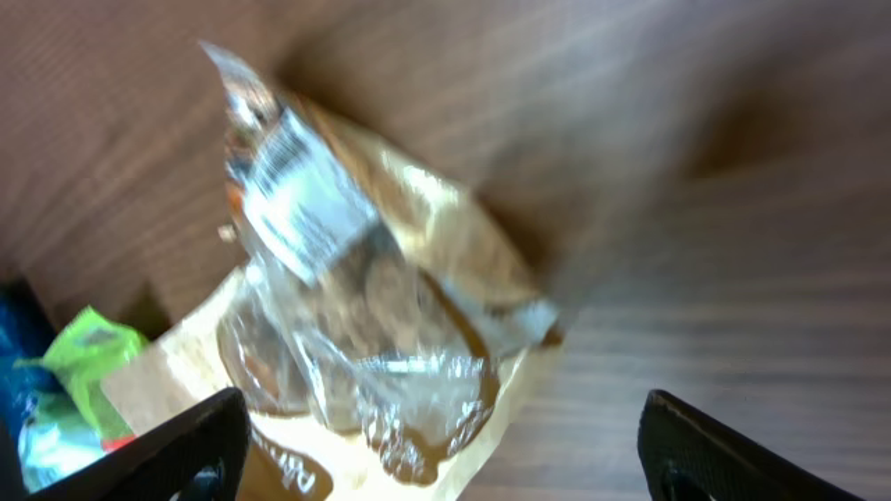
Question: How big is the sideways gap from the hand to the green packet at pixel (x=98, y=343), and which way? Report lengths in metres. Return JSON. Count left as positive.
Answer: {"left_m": 0.202}

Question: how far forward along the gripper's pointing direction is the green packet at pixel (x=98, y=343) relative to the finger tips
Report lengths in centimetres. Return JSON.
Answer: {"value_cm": 14.2}

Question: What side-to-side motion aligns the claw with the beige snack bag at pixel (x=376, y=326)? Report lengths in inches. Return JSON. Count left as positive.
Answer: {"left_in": 0.9}

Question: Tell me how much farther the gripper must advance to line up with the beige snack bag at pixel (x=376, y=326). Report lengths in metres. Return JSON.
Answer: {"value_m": 0.061}

